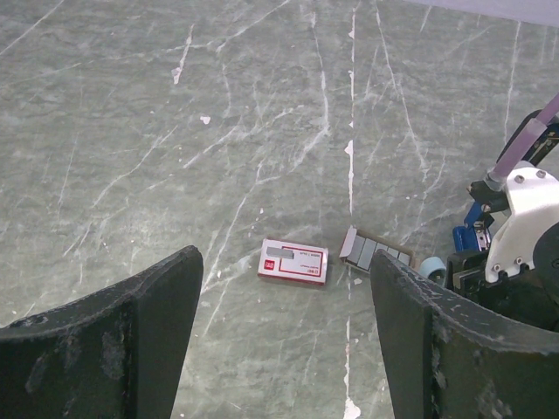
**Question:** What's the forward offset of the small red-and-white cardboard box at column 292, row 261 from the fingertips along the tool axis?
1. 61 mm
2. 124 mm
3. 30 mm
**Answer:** 2.

